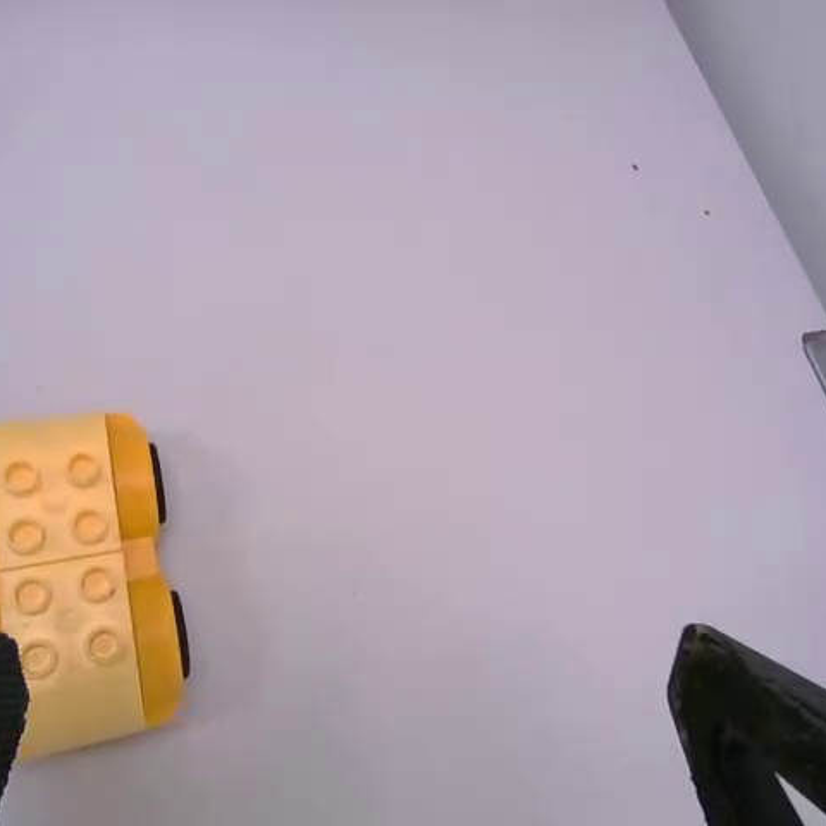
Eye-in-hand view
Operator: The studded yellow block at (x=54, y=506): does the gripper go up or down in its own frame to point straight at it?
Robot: down
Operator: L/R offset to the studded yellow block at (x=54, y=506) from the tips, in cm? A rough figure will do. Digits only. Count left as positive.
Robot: +8
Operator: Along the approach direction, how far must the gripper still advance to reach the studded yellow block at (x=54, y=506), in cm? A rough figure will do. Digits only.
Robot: 8
